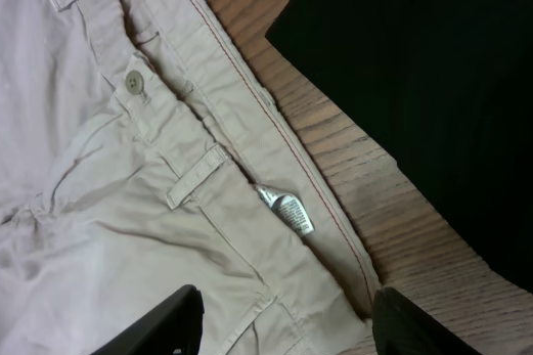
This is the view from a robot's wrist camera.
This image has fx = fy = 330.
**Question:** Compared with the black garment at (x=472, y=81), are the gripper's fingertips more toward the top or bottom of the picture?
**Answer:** Bottom

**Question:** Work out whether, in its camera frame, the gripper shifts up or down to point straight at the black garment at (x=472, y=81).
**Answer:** Up

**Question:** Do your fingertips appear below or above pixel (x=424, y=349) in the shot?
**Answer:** Above

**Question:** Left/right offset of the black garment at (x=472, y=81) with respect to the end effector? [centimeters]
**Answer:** 8.7 centimetres to the right

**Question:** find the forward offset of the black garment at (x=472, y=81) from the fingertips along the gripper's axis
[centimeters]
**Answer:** 9.0 centimetres

